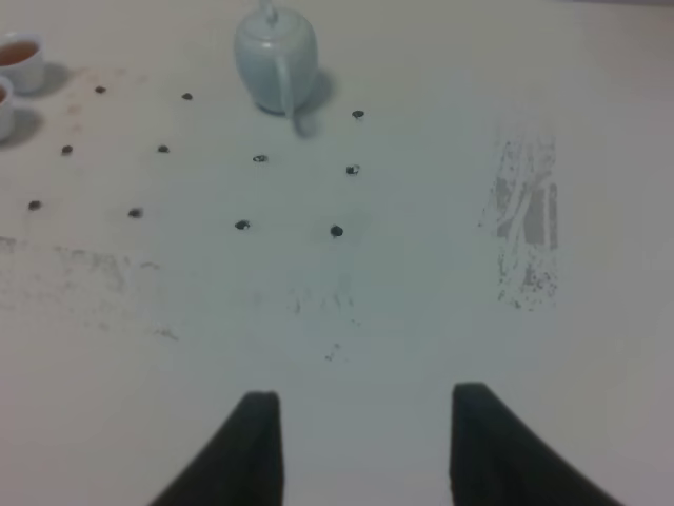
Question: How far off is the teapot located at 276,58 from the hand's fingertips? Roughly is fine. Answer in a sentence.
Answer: It measures 432 mm.

